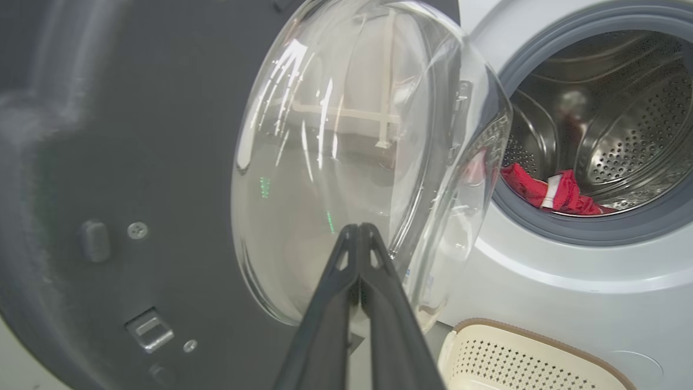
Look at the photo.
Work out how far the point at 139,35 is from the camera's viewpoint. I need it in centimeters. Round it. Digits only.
9
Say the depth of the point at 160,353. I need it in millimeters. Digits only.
119
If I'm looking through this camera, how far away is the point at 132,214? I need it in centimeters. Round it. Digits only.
10
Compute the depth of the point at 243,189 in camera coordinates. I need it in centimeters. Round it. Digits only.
14
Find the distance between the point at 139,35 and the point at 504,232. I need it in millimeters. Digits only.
554
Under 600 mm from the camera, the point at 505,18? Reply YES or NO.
YES
